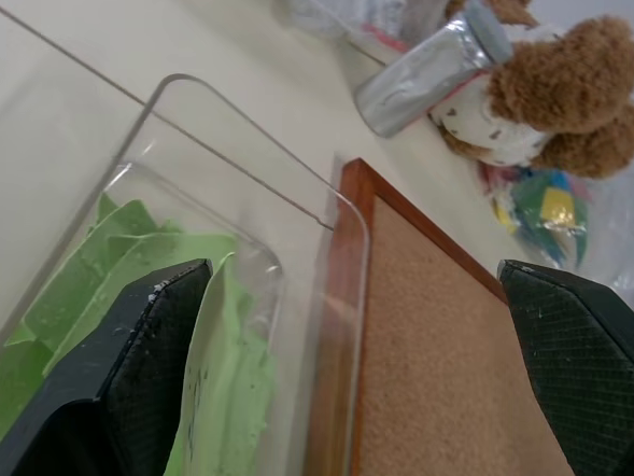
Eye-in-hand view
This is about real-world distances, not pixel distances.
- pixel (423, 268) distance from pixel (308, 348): 0.126 m
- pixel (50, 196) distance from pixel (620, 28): 0.387 m
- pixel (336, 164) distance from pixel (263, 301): 0.134 m
